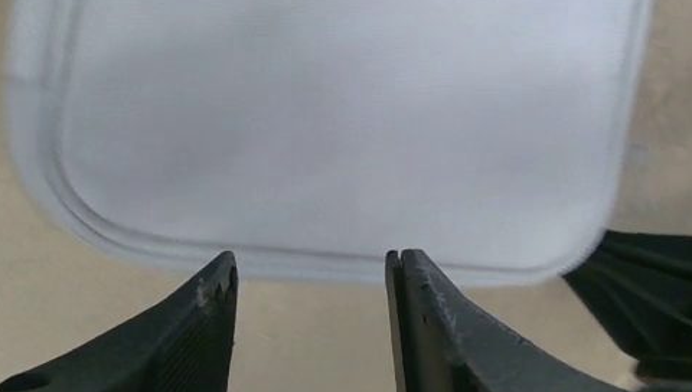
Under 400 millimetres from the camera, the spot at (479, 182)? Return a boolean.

true

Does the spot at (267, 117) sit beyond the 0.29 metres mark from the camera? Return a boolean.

false

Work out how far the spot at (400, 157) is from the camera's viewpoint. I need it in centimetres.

~22.6 centimetres

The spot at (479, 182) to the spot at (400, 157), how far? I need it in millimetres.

~35 millimetres

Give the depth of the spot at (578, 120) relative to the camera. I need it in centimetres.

~25.0 centimetres

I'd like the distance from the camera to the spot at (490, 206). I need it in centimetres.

~24.0 centimetres

